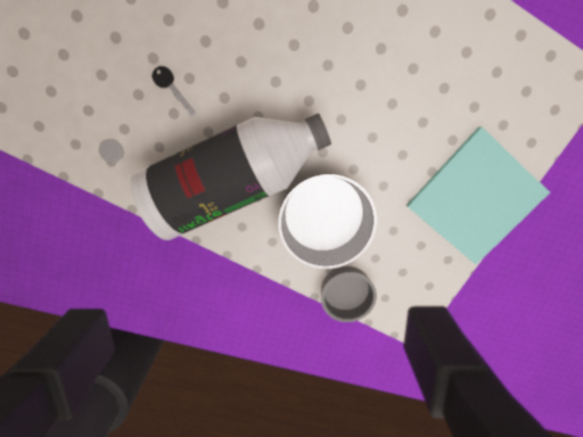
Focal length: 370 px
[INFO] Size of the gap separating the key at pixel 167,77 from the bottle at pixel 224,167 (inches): 1.3 in
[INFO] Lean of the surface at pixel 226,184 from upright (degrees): 81 deg
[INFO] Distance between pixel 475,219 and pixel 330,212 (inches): 5.9 in
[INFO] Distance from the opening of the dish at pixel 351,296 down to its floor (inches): 0.7 in
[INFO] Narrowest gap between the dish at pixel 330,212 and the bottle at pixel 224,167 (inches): 0.2 in
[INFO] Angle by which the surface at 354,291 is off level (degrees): 0 deg
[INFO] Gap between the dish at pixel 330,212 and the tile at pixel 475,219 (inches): 1.7 in
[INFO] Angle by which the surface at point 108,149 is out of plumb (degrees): 90 deg
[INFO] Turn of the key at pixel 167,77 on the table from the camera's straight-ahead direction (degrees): 23 deg
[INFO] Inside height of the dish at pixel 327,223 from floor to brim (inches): 1.2 in
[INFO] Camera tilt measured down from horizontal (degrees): 73 deg
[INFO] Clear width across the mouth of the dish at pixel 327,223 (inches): 3.5 in
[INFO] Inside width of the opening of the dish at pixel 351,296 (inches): 2.1 in
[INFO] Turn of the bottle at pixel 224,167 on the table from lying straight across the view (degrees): 24 deg
